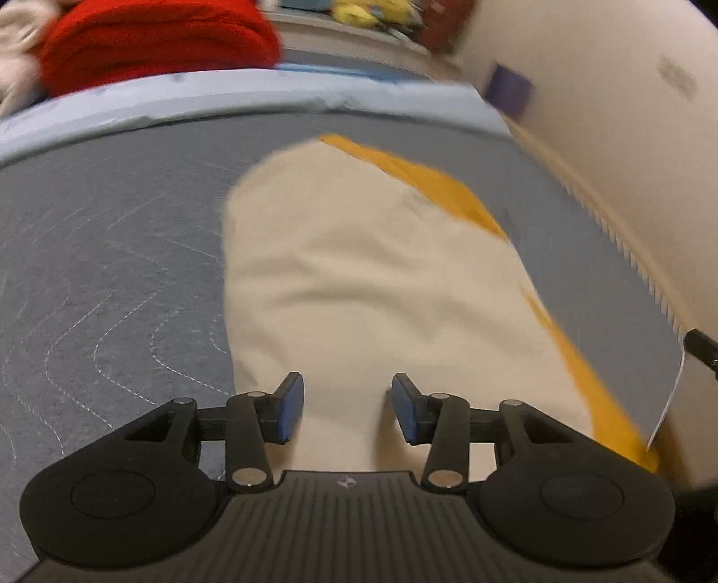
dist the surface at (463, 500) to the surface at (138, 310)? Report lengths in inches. 11
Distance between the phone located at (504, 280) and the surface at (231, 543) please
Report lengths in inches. Not in view.
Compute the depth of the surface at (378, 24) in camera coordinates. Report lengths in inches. 41
